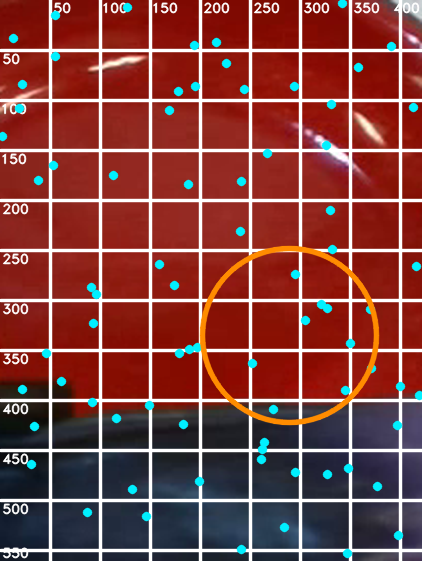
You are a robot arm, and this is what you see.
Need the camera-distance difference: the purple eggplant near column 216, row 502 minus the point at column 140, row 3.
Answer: -0.176 m
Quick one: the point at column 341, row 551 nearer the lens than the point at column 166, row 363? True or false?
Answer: true
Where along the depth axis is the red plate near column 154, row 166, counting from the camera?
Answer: 0.346 m
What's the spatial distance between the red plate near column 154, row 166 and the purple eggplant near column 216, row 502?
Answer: 0.200 m
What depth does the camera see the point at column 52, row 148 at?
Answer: 0.337 m
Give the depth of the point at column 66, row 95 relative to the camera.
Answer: 0.338 m
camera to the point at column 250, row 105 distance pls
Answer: 0.354 m
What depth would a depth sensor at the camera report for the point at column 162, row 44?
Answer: 0.342 m
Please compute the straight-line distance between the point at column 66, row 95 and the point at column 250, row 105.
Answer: 0.053 m
